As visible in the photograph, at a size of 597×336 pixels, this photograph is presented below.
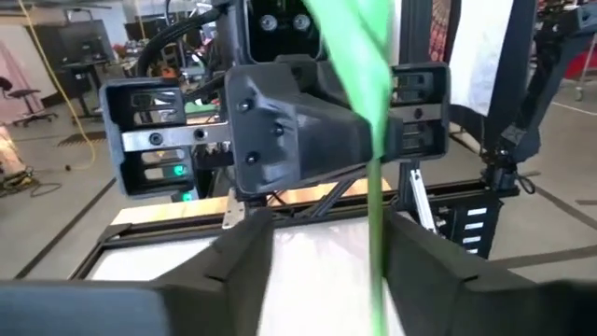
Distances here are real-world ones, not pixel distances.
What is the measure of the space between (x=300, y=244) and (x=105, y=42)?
218.60 inches

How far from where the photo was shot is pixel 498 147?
2.334ft

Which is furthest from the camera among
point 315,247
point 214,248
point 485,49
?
point 485,49

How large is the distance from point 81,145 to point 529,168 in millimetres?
5174

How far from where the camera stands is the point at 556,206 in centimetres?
203.2

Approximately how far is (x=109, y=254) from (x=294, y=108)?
75.3cm

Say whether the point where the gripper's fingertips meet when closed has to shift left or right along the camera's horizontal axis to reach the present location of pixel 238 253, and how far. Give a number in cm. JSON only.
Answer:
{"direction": "left", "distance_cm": 2.4}

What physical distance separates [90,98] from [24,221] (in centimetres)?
315.6

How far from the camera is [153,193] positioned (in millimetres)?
151

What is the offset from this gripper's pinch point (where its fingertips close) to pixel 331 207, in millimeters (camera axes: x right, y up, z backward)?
(67, -72, -640)

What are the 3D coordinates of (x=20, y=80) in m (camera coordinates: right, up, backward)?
(-4.249, 1.367, -4.551)

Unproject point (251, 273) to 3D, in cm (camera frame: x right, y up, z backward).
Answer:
(-1.2, -2.5, -7.5)

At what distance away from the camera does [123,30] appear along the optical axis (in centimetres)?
478.7

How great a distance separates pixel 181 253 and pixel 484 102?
2.573m

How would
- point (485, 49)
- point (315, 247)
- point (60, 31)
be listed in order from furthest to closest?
point (60, 31)
point (485, 49)
point (315, 247)

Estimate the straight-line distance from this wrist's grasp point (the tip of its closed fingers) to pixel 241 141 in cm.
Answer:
5.3

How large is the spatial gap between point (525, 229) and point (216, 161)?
7.437ft

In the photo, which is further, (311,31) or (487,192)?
(487,192)

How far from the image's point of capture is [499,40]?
2.134 metres

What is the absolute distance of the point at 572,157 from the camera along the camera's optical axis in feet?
8.556

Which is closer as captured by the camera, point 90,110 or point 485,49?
point 485,49

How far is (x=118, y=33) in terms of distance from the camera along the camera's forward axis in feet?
15.641

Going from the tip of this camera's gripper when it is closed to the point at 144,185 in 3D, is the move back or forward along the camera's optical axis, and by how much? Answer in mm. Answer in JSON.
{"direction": "forward", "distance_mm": 40}

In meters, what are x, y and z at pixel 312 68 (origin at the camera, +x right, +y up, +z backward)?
(0.006, 0.051, -0.150)

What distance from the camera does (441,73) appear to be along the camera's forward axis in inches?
6.82

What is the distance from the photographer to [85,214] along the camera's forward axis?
2.522 m

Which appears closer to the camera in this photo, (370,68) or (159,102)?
(370,68)
